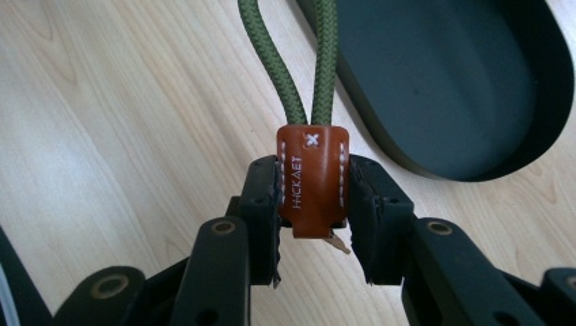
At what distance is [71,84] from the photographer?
22.8 cm

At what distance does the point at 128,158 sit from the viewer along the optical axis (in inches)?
8.95

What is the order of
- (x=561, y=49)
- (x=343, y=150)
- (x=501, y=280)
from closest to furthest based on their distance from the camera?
(x=501, y=280) → (x=343, y=150) → (x=561, y=49)

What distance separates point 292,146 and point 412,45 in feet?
0.664

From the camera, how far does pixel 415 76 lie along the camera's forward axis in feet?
0.786

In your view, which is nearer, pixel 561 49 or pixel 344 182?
pixel 344 182

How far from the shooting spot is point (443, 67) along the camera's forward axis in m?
0.241

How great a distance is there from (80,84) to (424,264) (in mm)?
266

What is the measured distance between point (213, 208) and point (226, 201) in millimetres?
11

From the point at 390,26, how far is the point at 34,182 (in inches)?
12.03

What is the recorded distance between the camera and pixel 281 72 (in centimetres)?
9.7

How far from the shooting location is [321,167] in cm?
9.1

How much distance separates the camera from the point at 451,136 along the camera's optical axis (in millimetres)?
238

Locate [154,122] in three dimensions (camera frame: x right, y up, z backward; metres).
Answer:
(-0.104, 0.031, -0.229)

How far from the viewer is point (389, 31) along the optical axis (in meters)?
0.241

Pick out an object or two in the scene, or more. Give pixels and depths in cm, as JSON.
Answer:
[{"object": "tray", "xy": [462, 82], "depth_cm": 24.1}]

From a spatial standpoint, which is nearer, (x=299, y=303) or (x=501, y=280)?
(x=501, y=280)

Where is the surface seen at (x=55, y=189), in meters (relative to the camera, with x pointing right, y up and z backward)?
(-0.178, -0.021, -0.224)
